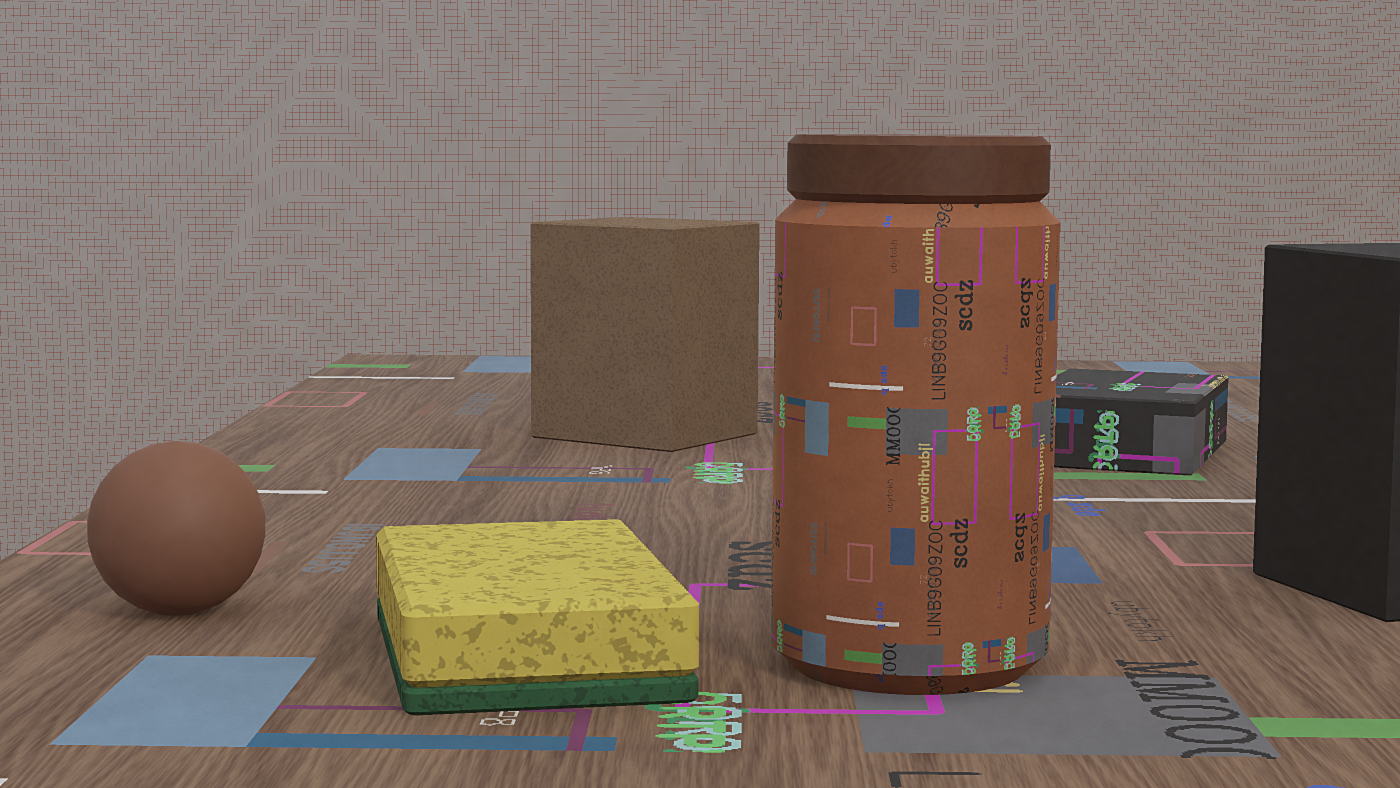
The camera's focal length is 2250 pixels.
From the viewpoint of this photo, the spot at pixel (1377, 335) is 59.1 cm away.
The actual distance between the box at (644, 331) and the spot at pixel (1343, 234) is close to 369.1 cm.
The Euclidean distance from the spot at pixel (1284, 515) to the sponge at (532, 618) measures 24.7 cm.
